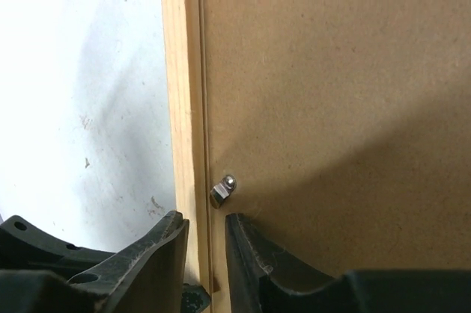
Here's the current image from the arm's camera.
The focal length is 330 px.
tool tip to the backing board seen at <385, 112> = 8.5 centimetres
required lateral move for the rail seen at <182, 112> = left
